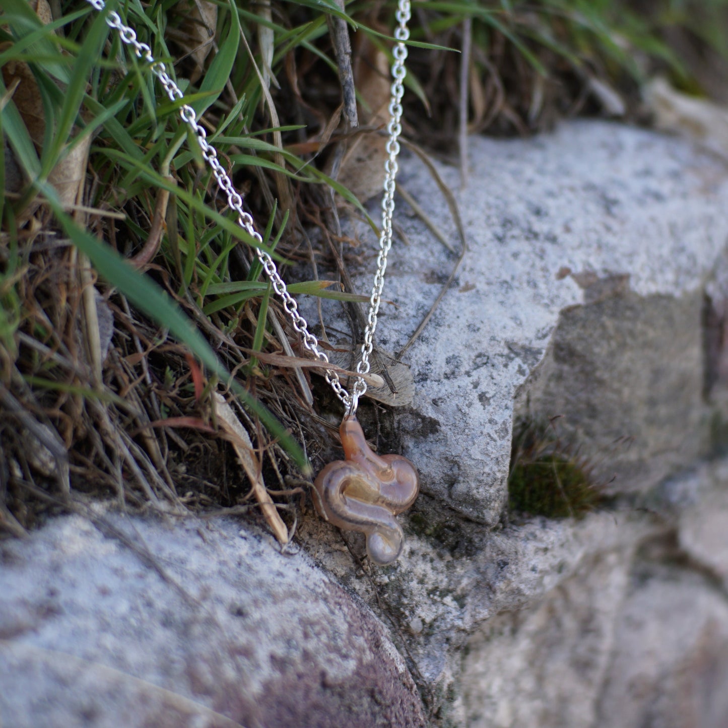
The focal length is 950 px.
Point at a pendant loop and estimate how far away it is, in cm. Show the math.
Location: (368, 493)
Edge pixels: (343, 420), (392, 562)
Size in the image = √((392 − 343)² + (562 − 420)²) = 150 px
True size ≈ 3.2 cm
Depth = focal length × true size ÷ size in the image = 950 × 3.2 ÷ 150 = 20.3 cm
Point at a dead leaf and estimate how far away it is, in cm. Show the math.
Location: (250, 464)
Edge pixels: (214, 392), (286, 543)
Size in the image = √((286 − 214)² + (543 − 392)²) = 167 px
True size ≈ 3.6 cm
Depth = focal length × true size ÷ size in the image = 950 × 3.6 ÷ 167 = 20.5 cm
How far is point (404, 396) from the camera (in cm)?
21.7
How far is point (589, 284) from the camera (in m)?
0.241
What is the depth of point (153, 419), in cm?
19.7
